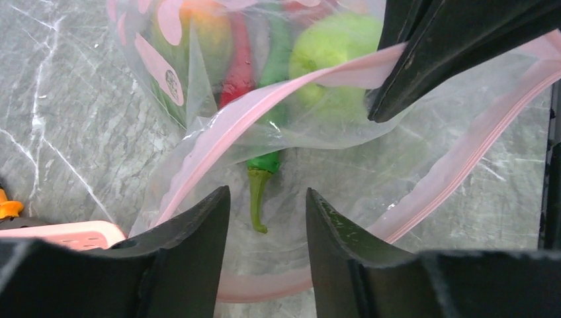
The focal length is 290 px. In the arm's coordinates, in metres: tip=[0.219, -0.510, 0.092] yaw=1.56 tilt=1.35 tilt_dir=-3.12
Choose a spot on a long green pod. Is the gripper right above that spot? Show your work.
Long green pod: pixel (263, 165)
Where the gripper would land: (283, 226)
Error right in the picture ≈ -0.011 m
Error up in the picture ≈ 0.036 m
Picture right, in the arm's axes = (cos(yaw), sin(yaw)) = (cos(1.56), sin(1.56)) = (0.011, 1.000)
Picture up, in the arm's axes = (-sin(yaw), cos(yaw)) = (-1.000, 0.011)
Move = error right × picture right + error up × picture up = -0.011 × (0.011, 1.000) + 0.036 × (-1.000, 0.011) = (-0.036, -0.011) m
Goal = tip + move = (0.219, -0.510) + (-0.036, -0.011) = (0.183, -0.521) m
Distance to move = √((-0.036)² + (-0.011)²) = 0.038 m
Lined up (within 0.02 m)? 0.038 ≥ 0.02, so no
